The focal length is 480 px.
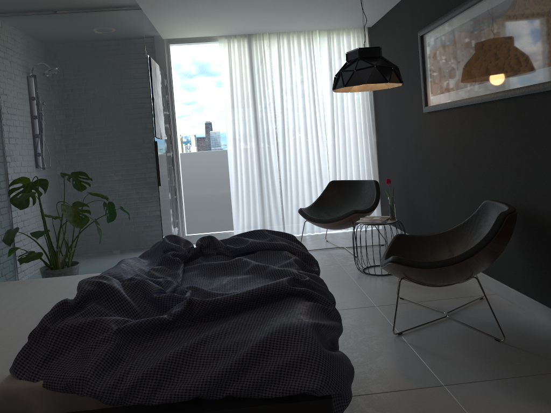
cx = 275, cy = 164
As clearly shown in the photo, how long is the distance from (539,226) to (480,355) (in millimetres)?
859

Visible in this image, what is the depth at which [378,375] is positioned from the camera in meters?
2.31

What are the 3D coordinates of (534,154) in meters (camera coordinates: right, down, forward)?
(1.51, -0.06, 2.77)

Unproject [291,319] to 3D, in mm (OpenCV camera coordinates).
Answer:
(57, 560, 1715)

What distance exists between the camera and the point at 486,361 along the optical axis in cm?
237

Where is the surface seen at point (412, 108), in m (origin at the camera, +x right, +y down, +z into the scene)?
(1.33, -0.54, 4.62)

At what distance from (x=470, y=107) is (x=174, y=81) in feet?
11.8

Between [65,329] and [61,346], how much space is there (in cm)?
6

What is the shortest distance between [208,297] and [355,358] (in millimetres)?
967

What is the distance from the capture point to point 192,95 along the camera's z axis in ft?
19.1

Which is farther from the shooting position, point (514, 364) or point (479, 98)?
point (479, 98)

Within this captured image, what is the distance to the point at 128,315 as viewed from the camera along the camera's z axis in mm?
1863

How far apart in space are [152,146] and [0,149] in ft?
4.52

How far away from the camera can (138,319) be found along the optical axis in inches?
73.9

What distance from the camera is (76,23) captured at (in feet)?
14.7

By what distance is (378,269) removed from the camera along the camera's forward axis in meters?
4.15

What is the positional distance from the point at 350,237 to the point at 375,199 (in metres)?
0.81

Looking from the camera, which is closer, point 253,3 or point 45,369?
point 45,369

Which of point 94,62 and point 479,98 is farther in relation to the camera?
point 94,62

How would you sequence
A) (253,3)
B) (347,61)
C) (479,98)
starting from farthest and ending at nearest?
(253,3)
(347,61)
(479,98)

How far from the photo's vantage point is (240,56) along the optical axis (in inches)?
224

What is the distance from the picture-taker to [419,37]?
4.20m

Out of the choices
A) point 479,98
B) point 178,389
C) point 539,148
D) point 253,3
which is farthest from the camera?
point 253,3
